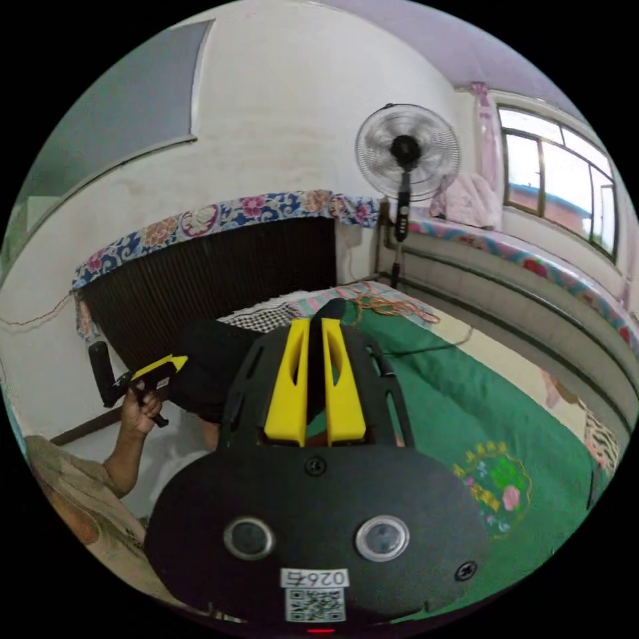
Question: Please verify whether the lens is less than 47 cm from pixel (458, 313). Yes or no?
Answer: No.

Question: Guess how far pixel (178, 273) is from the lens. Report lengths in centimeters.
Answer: Pixel (178, 273) sits about 67.7 cm away.

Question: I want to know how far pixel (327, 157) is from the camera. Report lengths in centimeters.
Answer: Close to 87.1 cm.

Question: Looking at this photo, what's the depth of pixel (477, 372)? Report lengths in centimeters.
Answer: Pixel (477, 372) sits about 48.6 cm away.

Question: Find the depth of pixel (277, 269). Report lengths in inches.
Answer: Estimated at 36.3 in.

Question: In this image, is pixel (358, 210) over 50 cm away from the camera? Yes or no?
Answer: Yes.

